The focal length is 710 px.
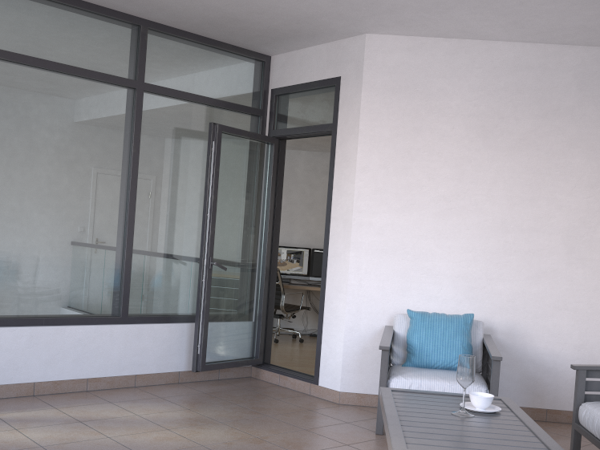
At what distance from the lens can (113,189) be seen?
18.2 feet

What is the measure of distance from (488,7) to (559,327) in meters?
2.43

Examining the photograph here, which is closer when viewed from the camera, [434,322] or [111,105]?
[434,322]

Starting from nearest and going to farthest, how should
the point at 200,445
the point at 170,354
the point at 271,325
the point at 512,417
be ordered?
the point at 512,417 < the point at 200,445 < the point at 170,354 < the point at 271,325

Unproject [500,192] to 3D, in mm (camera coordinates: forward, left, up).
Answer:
(5470, -1551, 247)

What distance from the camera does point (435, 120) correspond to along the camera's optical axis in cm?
553

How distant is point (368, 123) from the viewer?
18.3ft

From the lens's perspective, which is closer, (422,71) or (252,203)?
(422,71)

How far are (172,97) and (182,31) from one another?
1.78ft

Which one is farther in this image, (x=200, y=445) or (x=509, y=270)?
(x=509, y=270)

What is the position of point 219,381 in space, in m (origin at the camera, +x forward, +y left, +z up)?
(6.09, 0.69, -1.35)

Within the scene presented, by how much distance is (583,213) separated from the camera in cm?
542

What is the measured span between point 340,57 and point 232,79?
1.03m

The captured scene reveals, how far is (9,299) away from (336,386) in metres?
2.50

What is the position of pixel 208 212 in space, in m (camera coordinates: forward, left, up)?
(5.75, 0.73, 0.10)

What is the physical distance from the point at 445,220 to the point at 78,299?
286 centimetres

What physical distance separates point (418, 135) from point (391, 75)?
512mm

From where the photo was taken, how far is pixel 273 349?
28.9ft

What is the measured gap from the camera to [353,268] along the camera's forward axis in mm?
5536

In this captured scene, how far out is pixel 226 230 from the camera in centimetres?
594

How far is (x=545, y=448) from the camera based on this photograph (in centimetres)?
284

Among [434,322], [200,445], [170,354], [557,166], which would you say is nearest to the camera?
[200,445]

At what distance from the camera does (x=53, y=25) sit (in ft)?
17.1
